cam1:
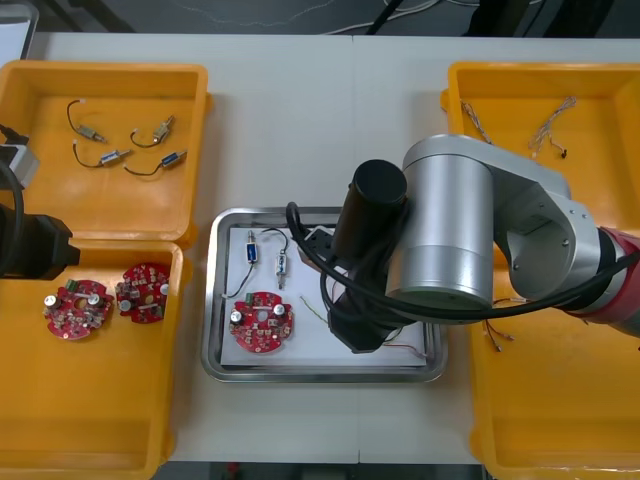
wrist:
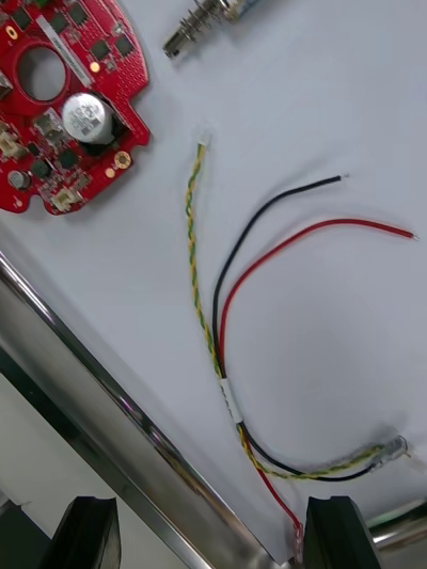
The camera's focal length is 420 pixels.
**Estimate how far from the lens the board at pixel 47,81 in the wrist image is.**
0.160 m.

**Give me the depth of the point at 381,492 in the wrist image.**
0.192 m.

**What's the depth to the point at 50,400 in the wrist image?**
0.177 m.

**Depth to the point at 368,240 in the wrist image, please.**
0.160 m.

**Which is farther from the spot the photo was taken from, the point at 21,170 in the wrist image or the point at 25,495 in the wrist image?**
The point at 25,495 in the wrist image.

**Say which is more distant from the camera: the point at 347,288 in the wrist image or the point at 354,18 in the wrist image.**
The point at 347,288 in the wrist image.

